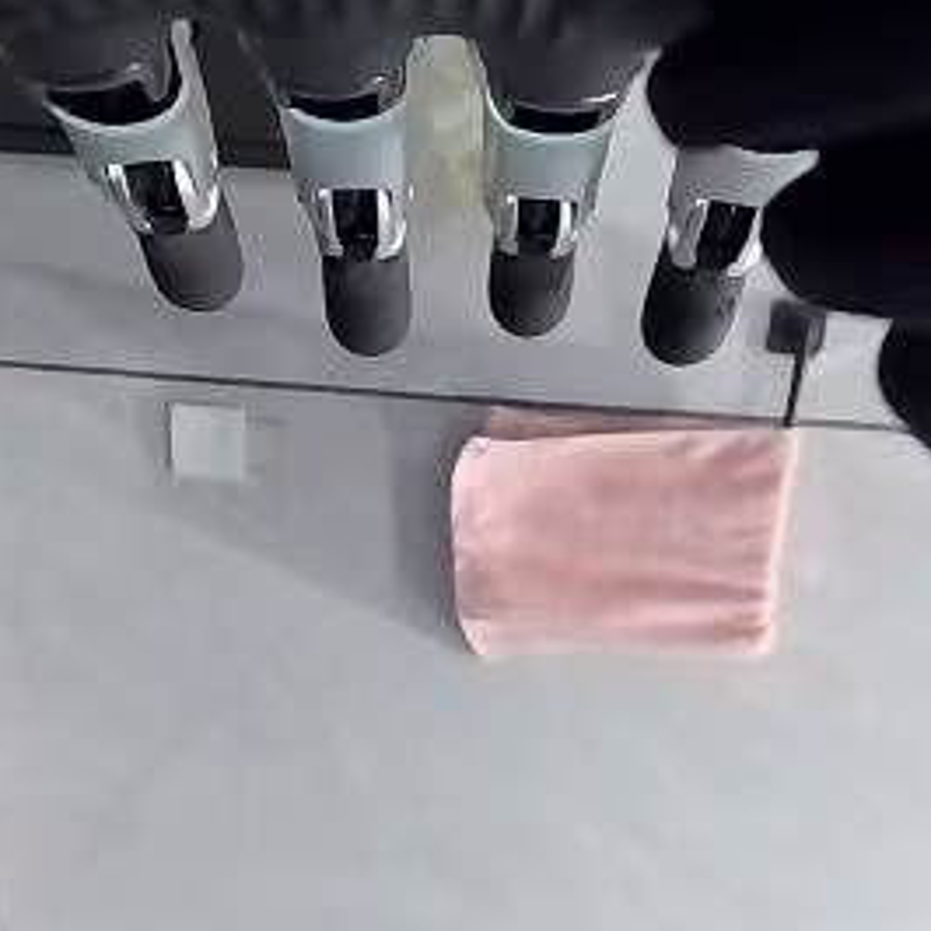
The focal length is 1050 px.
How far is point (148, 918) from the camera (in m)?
1.39
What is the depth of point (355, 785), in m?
1.31
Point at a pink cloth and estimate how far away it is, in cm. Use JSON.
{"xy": [621, 544], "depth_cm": 118.9}
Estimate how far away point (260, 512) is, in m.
1.22
